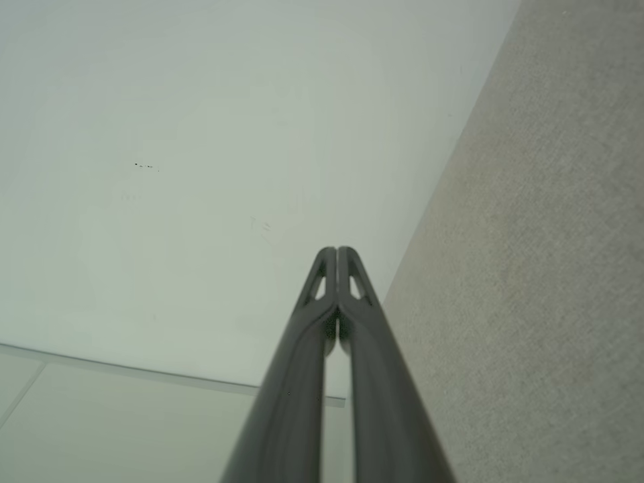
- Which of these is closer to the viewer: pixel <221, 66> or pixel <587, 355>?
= pixel <587, 355>
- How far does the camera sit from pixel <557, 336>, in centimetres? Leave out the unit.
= 17.6
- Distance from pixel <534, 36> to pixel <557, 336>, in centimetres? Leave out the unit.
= 23.6
